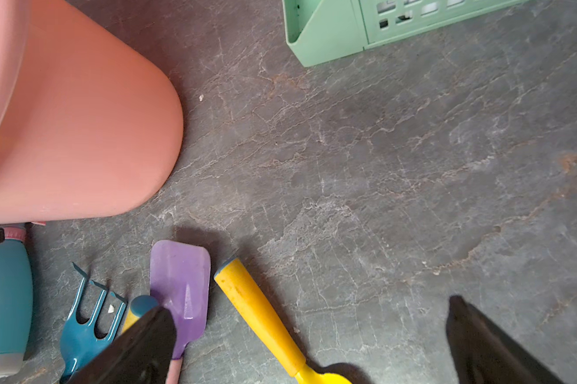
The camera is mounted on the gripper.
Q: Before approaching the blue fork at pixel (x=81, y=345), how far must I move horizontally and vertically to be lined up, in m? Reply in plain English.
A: Adjust 0.252 metres to the left and 0.233 metres down.
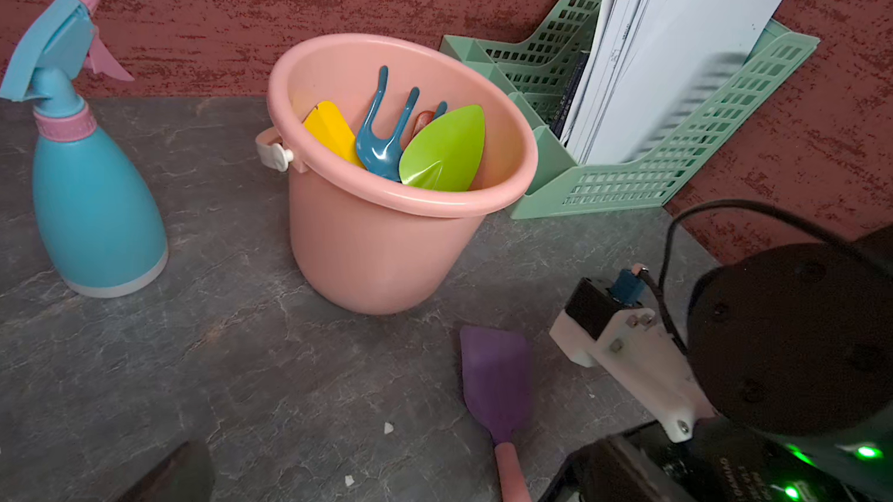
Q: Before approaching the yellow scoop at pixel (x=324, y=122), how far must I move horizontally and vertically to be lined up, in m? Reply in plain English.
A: Adjust 0.072 metres to the left and 0.006 metres up.
